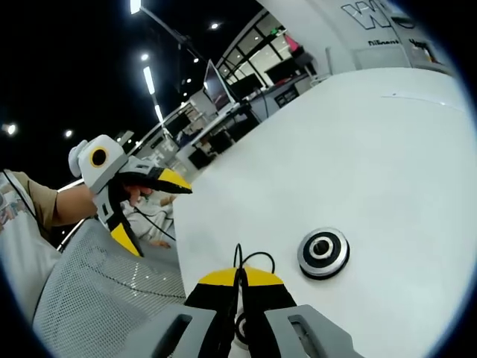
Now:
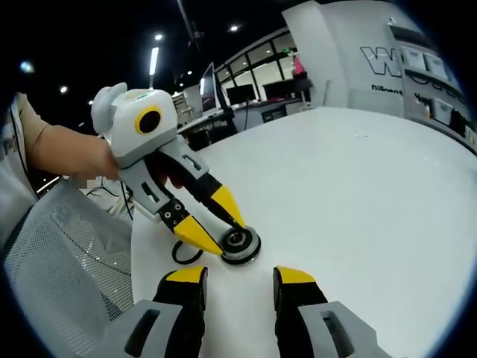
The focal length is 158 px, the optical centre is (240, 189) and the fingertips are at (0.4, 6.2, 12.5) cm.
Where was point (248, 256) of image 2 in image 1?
[338, 268]
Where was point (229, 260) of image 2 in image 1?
[314, 276]
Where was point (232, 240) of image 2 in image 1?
[316, 251]
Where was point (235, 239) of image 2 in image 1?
[320, 249]
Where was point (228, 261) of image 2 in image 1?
[313, 277]
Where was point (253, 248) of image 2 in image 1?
[343, 258]
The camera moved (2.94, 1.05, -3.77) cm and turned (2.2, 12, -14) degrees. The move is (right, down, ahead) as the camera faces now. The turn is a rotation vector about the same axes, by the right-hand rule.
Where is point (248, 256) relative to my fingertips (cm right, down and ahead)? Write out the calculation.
Same point in image 1: (338, 268)
Lens distortion: too large to triangulate
Estimated depth ≈ 13.7 cm
Right of the camera ≈ 0.7 cm
Down from the camera ≈ 6.2 cm
From the fingertips = (right, down, depth) − fingertips = (0.7, 6.2, 13.7) − (0.4, 6.2, 12.5) = (0.3, 0.0, 1.2) cm
Between the fingers? maybe
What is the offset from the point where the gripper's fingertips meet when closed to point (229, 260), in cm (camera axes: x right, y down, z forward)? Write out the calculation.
Same point in image 1: (314, 276)
Lens distortion: too large to triangulate
Estimated depth ≈ 14.2 cm
Right of the camera ≈ -1.1 cm
Down from the camera ≈ 6.9 cm
From the fingertips = (right, down, depth) − fingertips = (-1.1, 6.9, 14.2) − (0.4, 6.2, 12.5) = (-1.5, 0.7, 1.7) cm
Between the fingers? no
